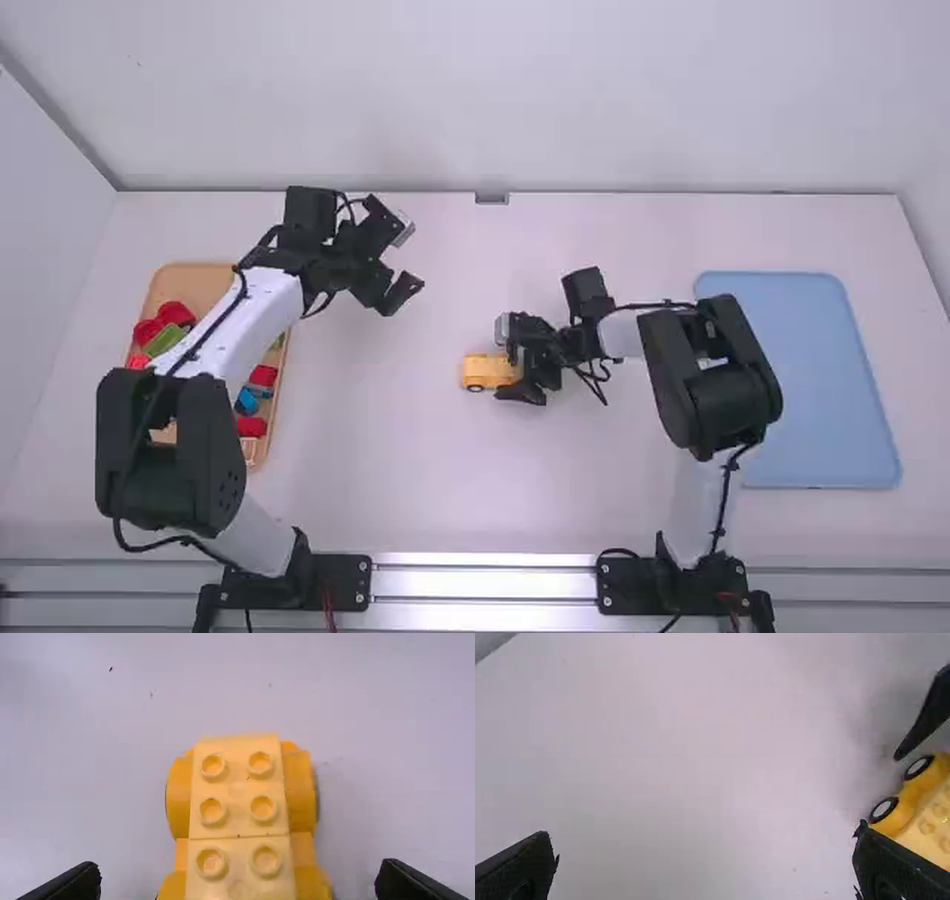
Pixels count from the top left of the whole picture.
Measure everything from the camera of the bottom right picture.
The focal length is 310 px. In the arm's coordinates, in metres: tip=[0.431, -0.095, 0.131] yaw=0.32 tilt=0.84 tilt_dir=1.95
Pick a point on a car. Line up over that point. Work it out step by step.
Car: pixel (924, 819)
Going straight down, the gripper lands at: (718, 853)
Offset right in the image ≈ 0.144 m
Offset up in the image ≈ 0.020 m
Image right, in the arm's axes = (cos(yaw), sin(yaw)) = (cos(0.32), sin(0.32)) = (0.949, 0.315)
Image up, in the arm's axes = (-sin(yaw), cos(yaw)) = (-0.315, 0.949)
Move = offset right * image right + offset up * image up = 0.144 * (0.949, 0.315) + 0.020 * (-0.315, 0.949) = (0.130, 0.064) m
Goal = tip + move = (0.431, -0.095) + (0.130, 0.064) = (0.561, -0.031) m
Distance to move = sqrt(0.130^2 + 0.064^2) = 0.145 m
Lined up before the move (within 0.02 m)? 0.145 >= 0.02, so no
